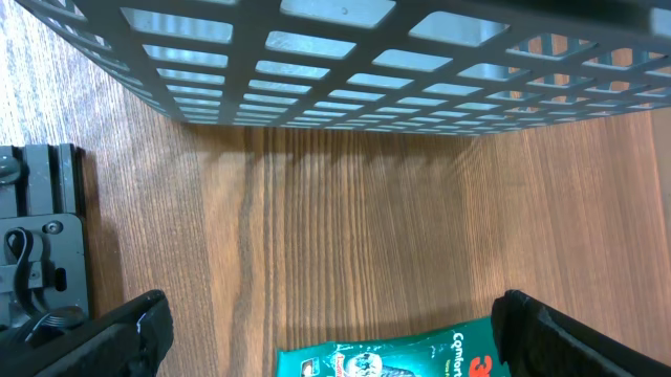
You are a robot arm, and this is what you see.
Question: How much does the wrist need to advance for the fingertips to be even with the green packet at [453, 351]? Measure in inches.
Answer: 6.5 in from the fingertips.

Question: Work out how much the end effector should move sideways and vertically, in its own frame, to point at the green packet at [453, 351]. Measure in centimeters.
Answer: The gripper should go 12.0 cm to the right and 22.8 cm down.

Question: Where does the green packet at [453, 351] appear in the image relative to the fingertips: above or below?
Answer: The green packet at [453, 351] appears below the fingertips in the image.

